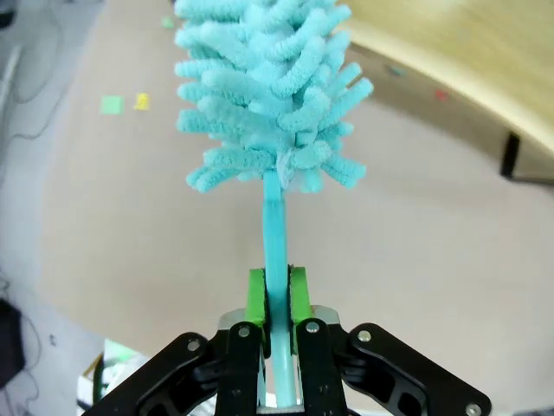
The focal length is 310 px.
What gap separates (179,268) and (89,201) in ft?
0.49

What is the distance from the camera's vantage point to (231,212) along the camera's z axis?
1.189 feet

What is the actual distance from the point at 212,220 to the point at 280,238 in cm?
24.1

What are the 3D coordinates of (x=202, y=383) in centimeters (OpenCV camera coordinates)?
(-2.6, 5.9, 9.6)

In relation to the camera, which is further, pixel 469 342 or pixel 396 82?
pixel 469 342

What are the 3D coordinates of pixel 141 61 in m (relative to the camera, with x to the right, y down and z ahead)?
(-0.170, -0.189, 0.336)

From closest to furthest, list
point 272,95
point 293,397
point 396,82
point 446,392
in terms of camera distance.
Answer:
point 446,392
point 272,95
point 293,397
point 396,82

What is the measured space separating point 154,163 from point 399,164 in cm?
29.3

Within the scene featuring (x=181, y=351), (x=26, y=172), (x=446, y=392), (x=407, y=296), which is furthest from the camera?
(x=26, y=172)

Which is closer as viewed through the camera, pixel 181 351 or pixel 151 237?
pixel 181 351

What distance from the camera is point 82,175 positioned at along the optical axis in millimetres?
355

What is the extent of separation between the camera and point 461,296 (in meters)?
0.38

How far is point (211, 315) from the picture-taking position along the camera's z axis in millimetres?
380

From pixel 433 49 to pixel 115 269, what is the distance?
419mm

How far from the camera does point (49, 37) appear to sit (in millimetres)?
1097

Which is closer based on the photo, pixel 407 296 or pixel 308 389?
pixel 308 389

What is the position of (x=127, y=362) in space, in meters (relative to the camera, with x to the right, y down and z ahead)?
(-0.294, 0.293, 0.519)

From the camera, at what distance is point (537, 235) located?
0.36m

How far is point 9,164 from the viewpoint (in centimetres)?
116.5

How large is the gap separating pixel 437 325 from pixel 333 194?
0.24 meters

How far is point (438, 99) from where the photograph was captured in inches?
13.45

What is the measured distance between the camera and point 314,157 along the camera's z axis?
0.411 feet

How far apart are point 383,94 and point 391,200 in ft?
0.42
